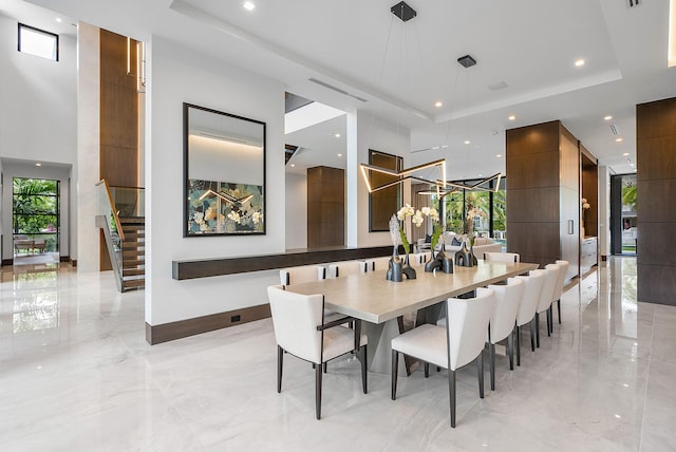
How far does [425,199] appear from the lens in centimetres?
1574

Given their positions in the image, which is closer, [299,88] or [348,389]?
[348,389]

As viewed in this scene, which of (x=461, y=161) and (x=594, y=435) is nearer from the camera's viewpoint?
(x=594, y=435)

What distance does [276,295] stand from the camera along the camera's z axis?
2.35 metres

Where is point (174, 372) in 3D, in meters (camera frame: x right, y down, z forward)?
(-1.40, 1.26, 2.90)

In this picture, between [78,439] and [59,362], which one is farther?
[59,362]

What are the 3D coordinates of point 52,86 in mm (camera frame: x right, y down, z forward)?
(-8092, -3964, 9562)

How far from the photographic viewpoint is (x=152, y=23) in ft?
10.9

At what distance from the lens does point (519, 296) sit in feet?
9.05

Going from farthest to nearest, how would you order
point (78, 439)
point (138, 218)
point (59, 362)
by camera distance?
point (138, 218) → point (59, 362) → point (78, 439)

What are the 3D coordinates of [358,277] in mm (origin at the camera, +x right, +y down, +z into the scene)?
(213, 530, 3490)

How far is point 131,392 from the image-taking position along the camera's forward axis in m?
2.55

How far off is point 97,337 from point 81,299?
8.17ft

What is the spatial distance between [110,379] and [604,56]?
21.0 ft

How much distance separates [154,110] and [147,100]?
0.17 metres

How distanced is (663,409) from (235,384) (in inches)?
121

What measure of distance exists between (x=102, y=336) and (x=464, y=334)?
12.7ft

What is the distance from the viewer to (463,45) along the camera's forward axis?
4004 mm

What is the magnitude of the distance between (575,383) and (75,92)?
13140 mm

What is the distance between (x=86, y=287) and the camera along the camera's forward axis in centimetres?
671

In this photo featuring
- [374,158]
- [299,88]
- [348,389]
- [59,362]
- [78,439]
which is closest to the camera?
[78,439]

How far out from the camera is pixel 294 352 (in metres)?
2.38

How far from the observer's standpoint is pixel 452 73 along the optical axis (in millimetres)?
4738
